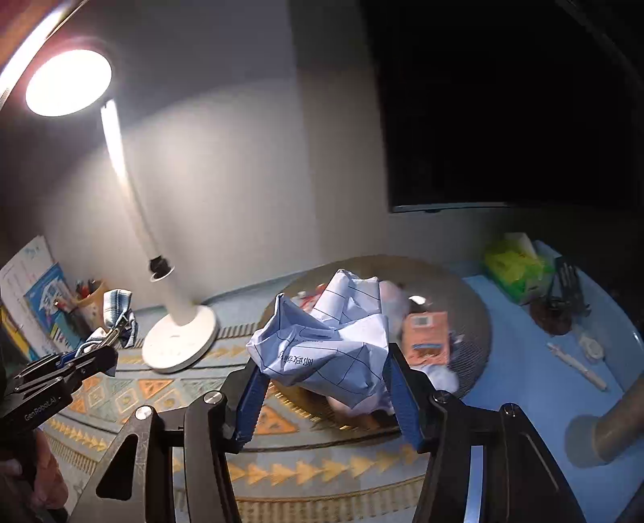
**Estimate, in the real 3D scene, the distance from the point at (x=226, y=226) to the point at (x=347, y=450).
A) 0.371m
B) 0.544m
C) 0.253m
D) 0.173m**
A

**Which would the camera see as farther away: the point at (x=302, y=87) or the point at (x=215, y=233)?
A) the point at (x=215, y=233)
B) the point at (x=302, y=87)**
A

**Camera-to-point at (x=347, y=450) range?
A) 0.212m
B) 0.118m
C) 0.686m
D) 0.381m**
A

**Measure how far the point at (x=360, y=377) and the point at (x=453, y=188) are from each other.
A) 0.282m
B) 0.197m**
A

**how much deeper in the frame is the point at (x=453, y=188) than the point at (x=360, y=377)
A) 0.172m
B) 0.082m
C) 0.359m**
A

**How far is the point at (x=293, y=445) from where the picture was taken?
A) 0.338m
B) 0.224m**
B

